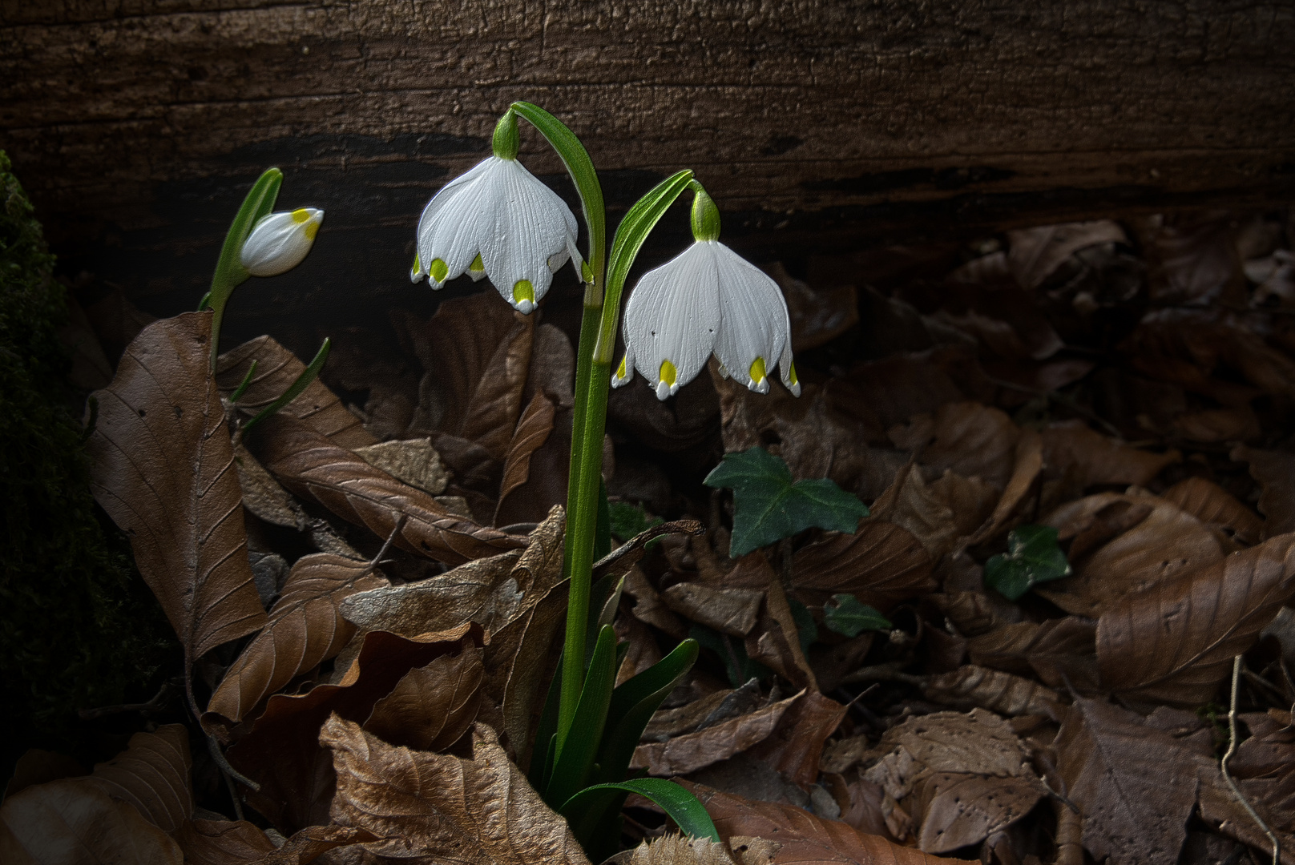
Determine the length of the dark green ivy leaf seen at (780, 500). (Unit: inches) 1.1
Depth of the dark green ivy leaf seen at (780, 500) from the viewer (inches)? 8.5
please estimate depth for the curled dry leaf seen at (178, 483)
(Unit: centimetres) 18.3
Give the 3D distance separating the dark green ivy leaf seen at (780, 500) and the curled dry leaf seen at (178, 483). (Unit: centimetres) 10.1
